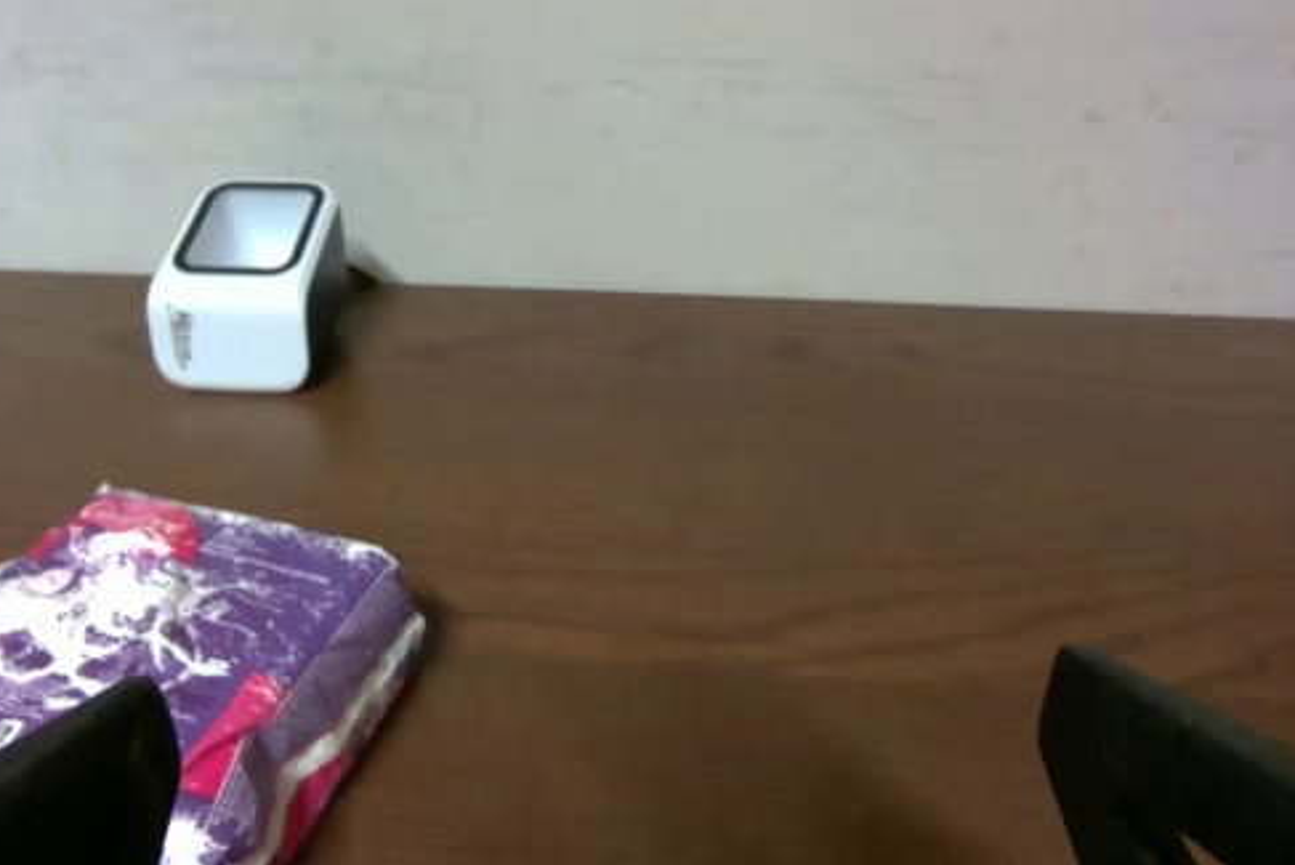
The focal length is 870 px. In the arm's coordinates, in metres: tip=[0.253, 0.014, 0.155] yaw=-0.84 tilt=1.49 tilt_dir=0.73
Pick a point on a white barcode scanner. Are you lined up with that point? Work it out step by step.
White barcode scanner: at (251, 283)
Where the gripper would land if it went straight down: below the image
Gap right in the image ≈ -0.182 m
Gap up in the image ≈ 0.372 m
Image right, in the arm's axes = (cos(yaw), sin(yaw)) = (cos(-0.84), sin(-0.84)) = (0.667, -0.745)
Image up, in the arm's axes = (-sin(yaw), cos(yaw)) = (0.745, 0.667)
Move = gap right × image right + gap up × image up = -0.182 × (0.667, -0.745) + 0.372 × (0.745, 0.667) = (0.156, 0.384) m
Goal = tip + move = (0.253, 0.014) + (0.156, 0.384) = (0.409, 0.398) m
Length of the move = √(0.156² + 0.384²) = 0.414 m
Lined up (within 0.02 m)? 0.414 ≥ 0.02, so no
